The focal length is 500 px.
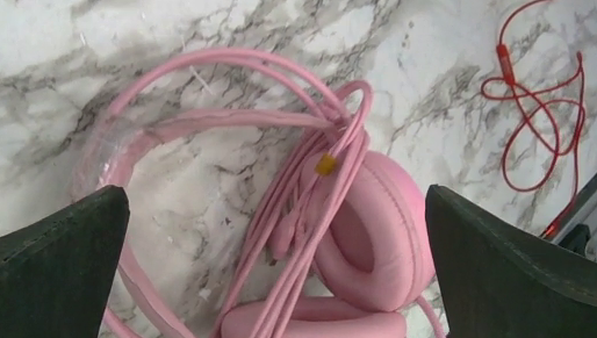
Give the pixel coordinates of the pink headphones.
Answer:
(347,313)

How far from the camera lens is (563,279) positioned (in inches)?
3.21

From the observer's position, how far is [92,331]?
0.419 ft

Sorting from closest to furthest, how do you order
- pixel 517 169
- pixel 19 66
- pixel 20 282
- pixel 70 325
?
pixel 20 282 → pixel 70 325 → pixel 19 66 → pixel 517 169

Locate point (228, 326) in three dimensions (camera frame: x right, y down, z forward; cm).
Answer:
(-3.7, 8.4, 27.5)

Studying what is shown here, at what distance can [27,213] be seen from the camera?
257 millimetres

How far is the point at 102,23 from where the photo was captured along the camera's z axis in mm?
269

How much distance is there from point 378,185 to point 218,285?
4.87 inches

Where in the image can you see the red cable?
[534,103]

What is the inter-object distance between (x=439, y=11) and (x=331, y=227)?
23.2cm

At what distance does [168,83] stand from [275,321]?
147 millimetres

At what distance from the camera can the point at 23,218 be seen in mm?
256

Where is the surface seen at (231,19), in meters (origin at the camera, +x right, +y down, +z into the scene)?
(-0.043, -0.096, 0.316)

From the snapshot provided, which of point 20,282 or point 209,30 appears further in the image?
point 209,30

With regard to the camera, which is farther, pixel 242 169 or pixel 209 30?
pixel 242 169

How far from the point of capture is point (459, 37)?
45.1cm

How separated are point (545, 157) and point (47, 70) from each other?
0.504 meters

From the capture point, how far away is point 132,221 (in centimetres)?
28.9

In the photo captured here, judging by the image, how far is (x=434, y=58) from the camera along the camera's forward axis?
0.434 metres
